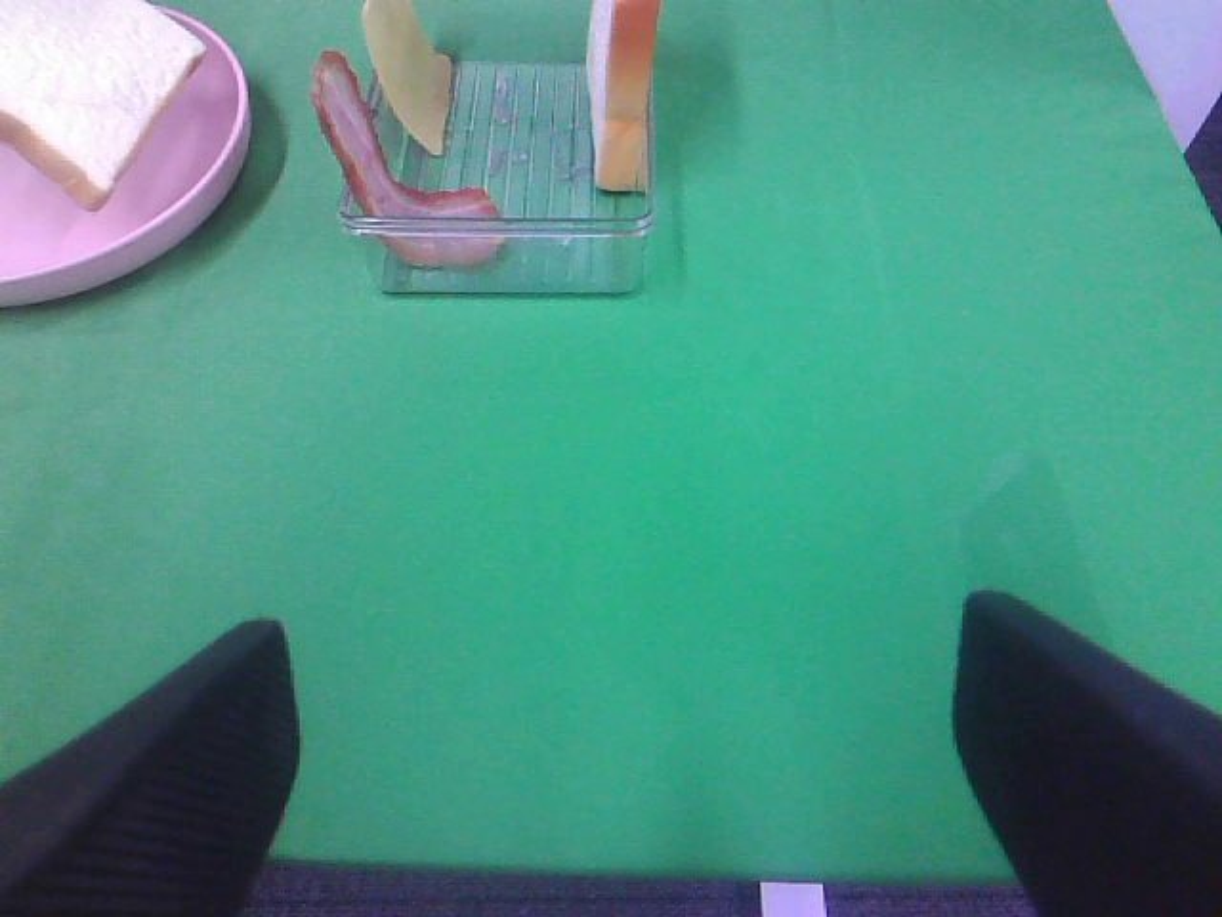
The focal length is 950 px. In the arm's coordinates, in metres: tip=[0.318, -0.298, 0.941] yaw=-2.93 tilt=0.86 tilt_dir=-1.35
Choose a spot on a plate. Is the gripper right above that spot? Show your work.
Plate: pixel (62, 249)
Where the gripper would land: (595, 839)
Offset right in the picture: about -0.248 m
Offset up in the picture: about 0.255 m
Picture right, in the arm's axes = (cos(yaw), sin(yaw)) = (cos(-2.93), sin(-2.93)) = (-0.978, -0.210)
Picture up, in the arm's axes = (-sin(yaw), cos(yaw)) = (0.210, -0.978)
Move = offset right * picture right + offset up * picture up = -0.248 * (-0.978, -0.210) + 0.255 * (0.210, -0.978) = (0.296, -0.197) m
New position = tip + move = (0.318, -0.298) + (0.296, -0.197) = (0.614, -0.495) m
Distance to move = sqrt(0.296^2 + (-0.197)^2) = 0.356 m
Lined up (within 0.02 m)? 0.356 >= 0.02, so no
